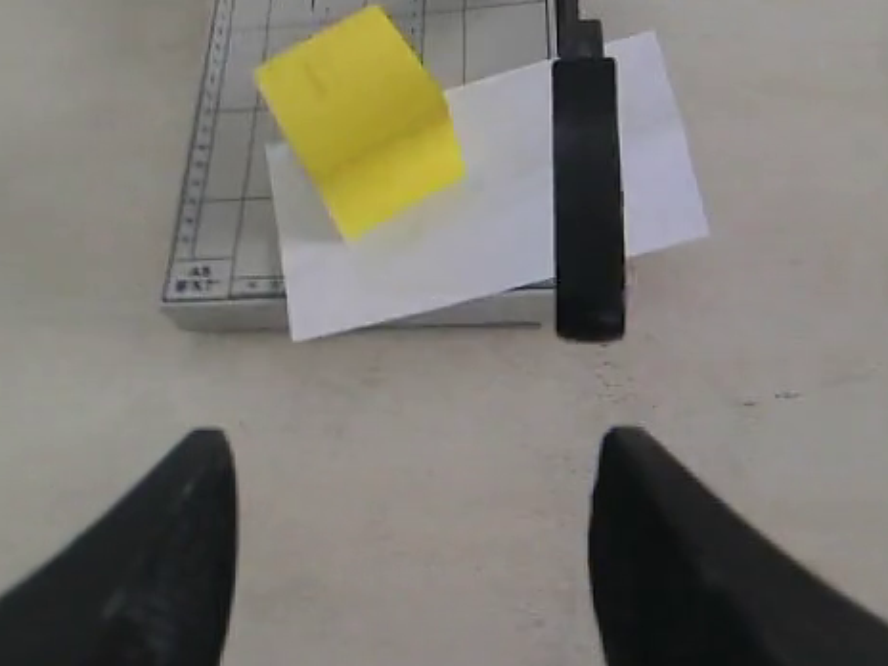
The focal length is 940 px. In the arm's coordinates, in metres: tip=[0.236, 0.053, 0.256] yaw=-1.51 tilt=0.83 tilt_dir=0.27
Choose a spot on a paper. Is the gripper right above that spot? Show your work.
Paper: at (360, 111)
Spot straight below the gripper: (559, 635)
Gap right in the picture ≈ -0.059 m
Gap up in the picture ≈ 0.182 m
Picture right, in the arm's axes = (cos(yaw), sin(yaw)) = (cos(-1.51), sin(-1.51)) = (0.061, -0.998)
Picture up, in the arm's axes = (-sin(yaw), cos(yaw)) = (0.998, 0.061)
Move = gap right × picture right + gap up × picture up = -0.059 × (0.061, -0.998) + 0.182 × (0.998, 0.061) = (0.178, 0.070) m
Goal = tip + move = (0.236, 0.053) + (0.178, 0.070) = (0.414, 0.123) m
Distance to move = √(0.178² + 0.070²) = 0.191 m
Lined up (within 0.02 m)? 0.191 ≥ 0.02, so no
